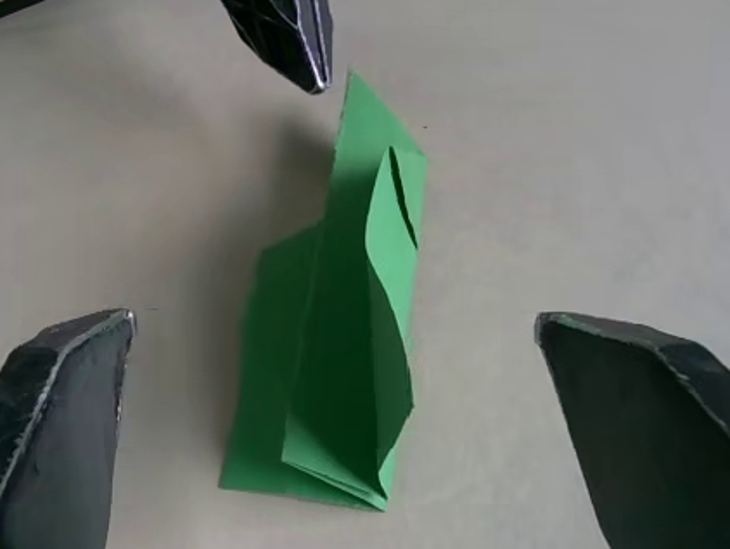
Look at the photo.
Estimate the distance between the camera and the spot at pixel (490, 234). Report lengths in inches. Format: JSON Answer: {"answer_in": 8.6}
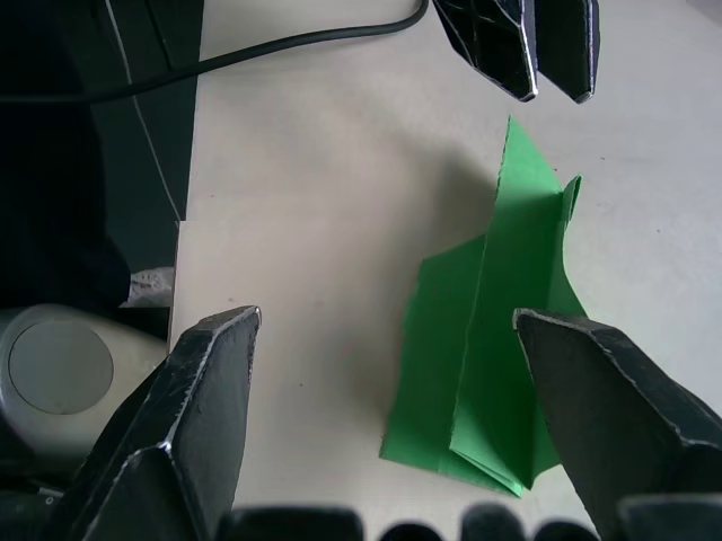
Estimate the distance between the camera and the spot at pixel (407, 451). Report lengths in inches. Format: JSON Answer: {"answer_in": 5.1}
